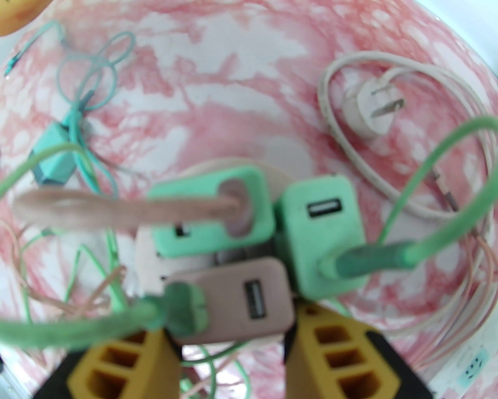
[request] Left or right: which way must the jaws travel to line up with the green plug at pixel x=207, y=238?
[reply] left
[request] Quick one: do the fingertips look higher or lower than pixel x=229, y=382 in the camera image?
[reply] higher
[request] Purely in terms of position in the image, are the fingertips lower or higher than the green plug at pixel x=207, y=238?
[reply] lower
